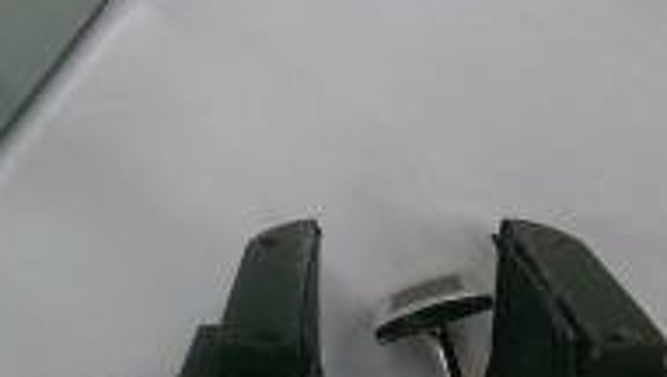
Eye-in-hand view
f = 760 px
distant one of pixel column 633, row 336, pixel column 242, row 218: pixel column 242, row 218
estimated depth of pixel column 448, row 172 (millimetres): 115
viewer distance to pixel column 120, row 312 (millimetres): 119
distance between pixel column 448, row 172 and pixel column 242, row 218 (millimetres): 32
camera depth of pixel column 654, row 263 (millimetres): 108
depth reading for pixel column 309, row 127 (millimetres): 119
